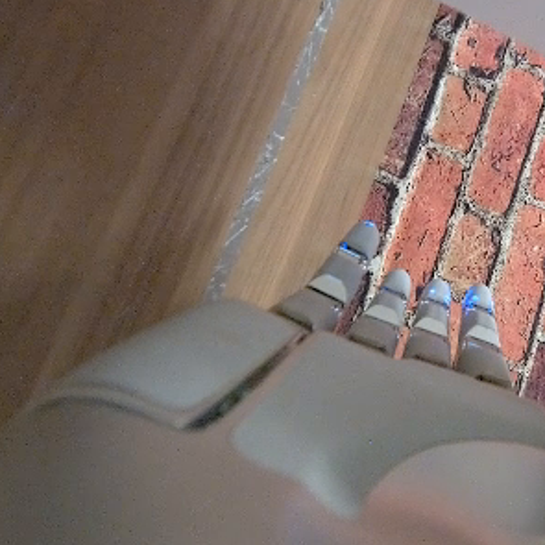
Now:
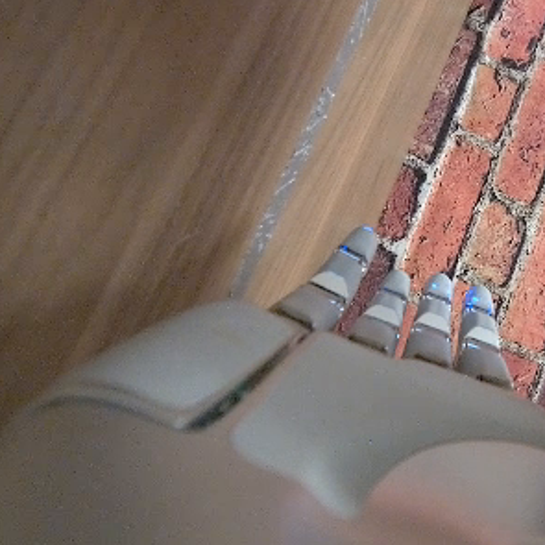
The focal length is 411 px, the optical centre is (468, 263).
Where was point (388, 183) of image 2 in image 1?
[360, 201]
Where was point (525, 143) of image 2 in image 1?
[497, 152]
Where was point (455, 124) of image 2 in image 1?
[425, 137]
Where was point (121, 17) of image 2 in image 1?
[16, 128]
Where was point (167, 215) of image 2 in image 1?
[99, 296]
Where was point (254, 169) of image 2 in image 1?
[197, 228]
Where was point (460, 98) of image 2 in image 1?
[430, 110]
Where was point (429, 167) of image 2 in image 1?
[401, 181]
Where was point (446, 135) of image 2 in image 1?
[416, 149]
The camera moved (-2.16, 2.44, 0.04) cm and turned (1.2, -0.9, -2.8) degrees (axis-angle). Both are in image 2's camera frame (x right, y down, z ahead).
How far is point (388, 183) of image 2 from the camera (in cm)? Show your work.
Same point in image 1: (360, 201)
Lens distortion: small, but non-square pixels can throw off triangulation
Estimated depth ≈ 46.9 cm
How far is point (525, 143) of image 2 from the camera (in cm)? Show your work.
Same point in image 1: (497, 152)
Lens distortion: small, but non-square pixels can throw off triangulation
Estimated depth ≈ 51.8 cm
